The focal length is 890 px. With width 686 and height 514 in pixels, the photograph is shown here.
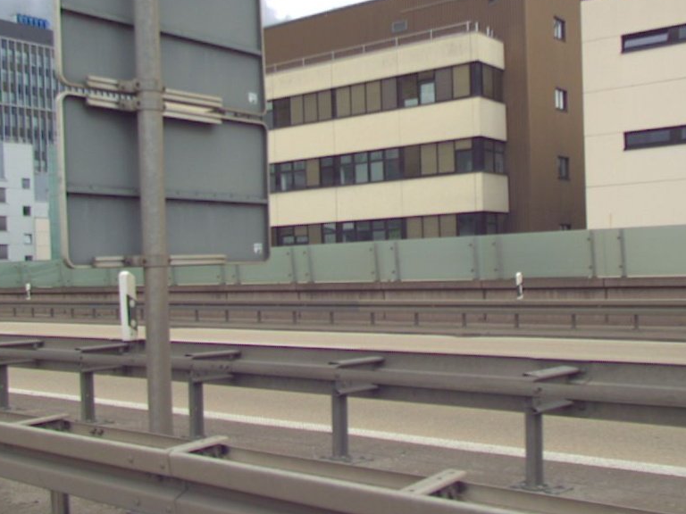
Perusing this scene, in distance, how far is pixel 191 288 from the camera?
1101 inches

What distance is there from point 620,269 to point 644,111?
21188 mm

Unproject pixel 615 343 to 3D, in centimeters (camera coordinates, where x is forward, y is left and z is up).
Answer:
(1709, -518, -160)

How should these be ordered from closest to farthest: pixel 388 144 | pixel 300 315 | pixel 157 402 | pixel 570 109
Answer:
pixel 157 402 → pixel 300 315 → pixel 388 144 → pixel 570 109

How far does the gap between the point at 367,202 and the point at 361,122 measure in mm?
4868

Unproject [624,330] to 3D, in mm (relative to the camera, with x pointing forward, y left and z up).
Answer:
(18693, -5848, -1499)

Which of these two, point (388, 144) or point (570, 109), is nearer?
point (388, 144)

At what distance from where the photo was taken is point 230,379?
249 inches

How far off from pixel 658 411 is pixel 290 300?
20703 millimetres

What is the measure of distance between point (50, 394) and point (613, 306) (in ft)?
37.7

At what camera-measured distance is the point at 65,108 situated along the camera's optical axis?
4.49 m

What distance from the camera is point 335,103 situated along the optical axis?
57318 millimetres

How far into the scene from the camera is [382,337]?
67.4ft

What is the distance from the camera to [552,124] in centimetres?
5616

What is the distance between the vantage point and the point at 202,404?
9.06 m

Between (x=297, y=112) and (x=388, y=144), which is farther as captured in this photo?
(x=297, y=112)

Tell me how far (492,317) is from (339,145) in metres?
38.7

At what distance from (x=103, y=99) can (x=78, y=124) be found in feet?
0.61

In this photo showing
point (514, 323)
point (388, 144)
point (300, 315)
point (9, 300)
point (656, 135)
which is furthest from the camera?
point (388, 144)

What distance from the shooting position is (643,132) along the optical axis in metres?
38.1

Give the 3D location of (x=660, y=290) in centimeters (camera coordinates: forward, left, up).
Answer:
(1848, -651, -67)

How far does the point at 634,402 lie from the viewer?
165 inches

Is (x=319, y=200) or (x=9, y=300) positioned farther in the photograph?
(x=319, y=200)
